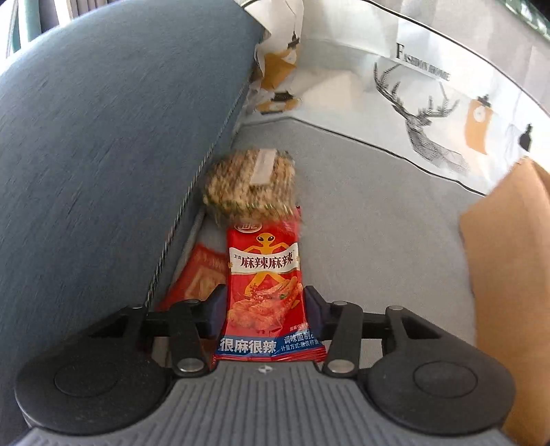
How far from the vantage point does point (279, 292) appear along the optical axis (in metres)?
0.159

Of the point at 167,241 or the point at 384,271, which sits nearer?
the point at 167,241

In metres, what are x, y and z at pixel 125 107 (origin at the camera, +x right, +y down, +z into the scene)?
(-0.066, -0.057, 0.096)

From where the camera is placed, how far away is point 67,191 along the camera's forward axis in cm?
7.1

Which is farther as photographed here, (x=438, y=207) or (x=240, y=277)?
(x=438, y=207)

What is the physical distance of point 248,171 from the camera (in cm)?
21.2

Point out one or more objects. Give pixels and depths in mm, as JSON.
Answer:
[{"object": "flat red pouch", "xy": [266, 295], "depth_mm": 157}, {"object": "blue cushion", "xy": [103, 137], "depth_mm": 86}]

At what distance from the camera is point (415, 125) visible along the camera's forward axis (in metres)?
0.349

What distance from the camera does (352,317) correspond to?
8.9 centimetres

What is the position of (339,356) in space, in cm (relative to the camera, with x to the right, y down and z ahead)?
(2.0, 3.5, 6.2)

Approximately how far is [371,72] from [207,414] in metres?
0.457

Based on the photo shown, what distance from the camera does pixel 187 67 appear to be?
0.457ft

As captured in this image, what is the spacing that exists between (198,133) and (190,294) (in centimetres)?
11.8

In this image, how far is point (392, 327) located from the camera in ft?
0.248

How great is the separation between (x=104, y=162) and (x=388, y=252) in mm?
230

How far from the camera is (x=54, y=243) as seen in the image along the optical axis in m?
0.066

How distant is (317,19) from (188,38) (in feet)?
0.882

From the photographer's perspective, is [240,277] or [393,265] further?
[393,265]
